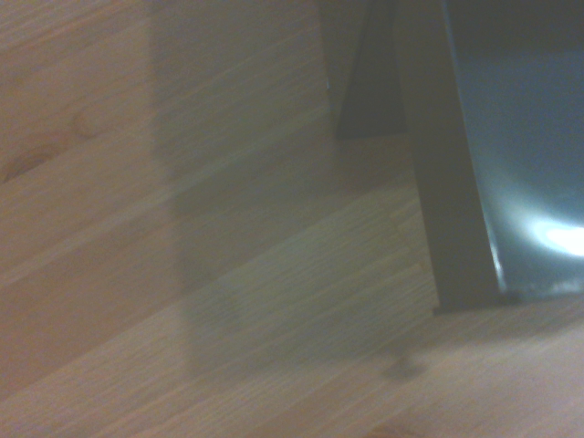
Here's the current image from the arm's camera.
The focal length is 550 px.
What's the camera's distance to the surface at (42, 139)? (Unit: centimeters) 27.7 cm.
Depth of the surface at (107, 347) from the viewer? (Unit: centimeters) 25.4 cm.
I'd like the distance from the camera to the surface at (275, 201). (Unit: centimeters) 27.2 cm.
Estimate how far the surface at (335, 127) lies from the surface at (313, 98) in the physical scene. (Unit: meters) 0.024 m.
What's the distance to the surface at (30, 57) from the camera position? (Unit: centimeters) 28.7 cm.
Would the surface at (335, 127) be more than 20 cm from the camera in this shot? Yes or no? Yes.
